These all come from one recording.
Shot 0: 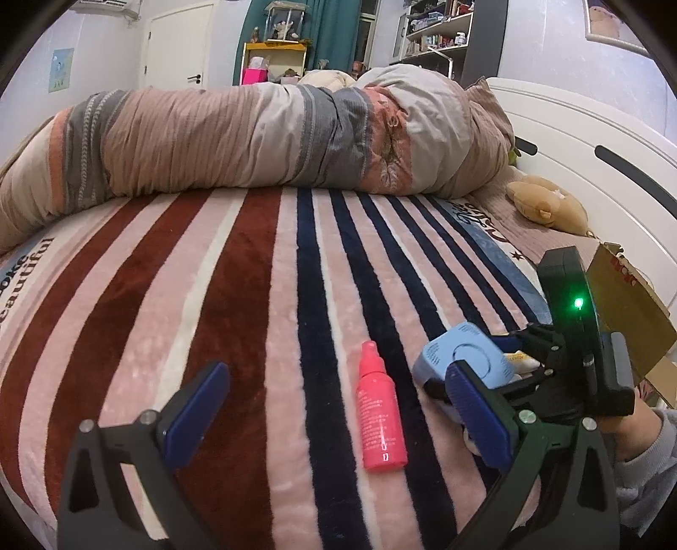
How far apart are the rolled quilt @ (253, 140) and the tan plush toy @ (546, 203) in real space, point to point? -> About 65.6 centimeters
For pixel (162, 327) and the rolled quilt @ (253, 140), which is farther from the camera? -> The rolled quilt @ (253, 140)
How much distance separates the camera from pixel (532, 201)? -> About 45.8 centimeters
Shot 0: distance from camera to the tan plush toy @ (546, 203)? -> About 44.2 centimeters
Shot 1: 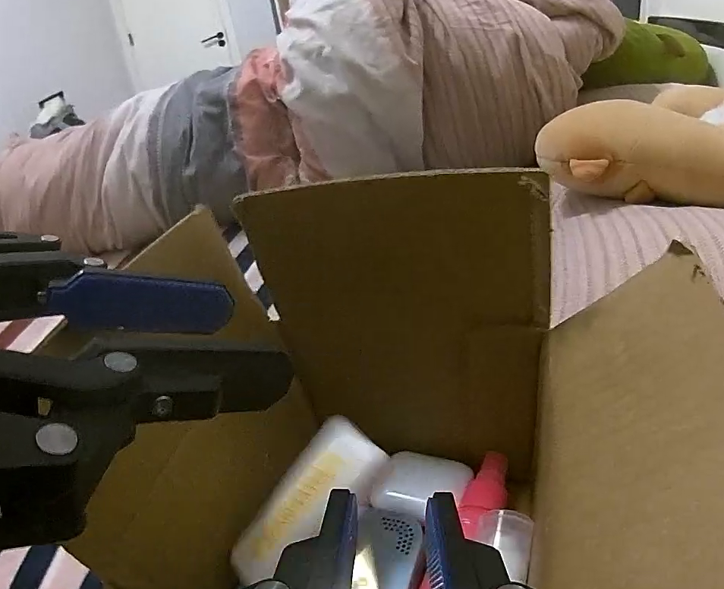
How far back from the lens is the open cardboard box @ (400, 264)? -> About 18.9 centimeters
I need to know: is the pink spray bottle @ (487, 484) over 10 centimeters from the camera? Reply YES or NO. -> YES
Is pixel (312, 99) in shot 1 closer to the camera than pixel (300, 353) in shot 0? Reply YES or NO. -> NO
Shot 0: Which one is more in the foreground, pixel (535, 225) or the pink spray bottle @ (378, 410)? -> The pink spray bottle @ (378, 410)
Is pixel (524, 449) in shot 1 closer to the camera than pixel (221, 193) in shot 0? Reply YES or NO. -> YES
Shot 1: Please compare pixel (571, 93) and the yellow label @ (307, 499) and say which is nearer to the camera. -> The yellow label @ (307, 499)
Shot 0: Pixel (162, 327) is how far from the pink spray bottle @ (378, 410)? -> About 21.7 centimeters
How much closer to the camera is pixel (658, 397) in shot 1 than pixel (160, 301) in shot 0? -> 13.3 centimeters
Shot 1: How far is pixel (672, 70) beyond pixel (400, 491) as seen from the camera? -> About 36.3 centimeters
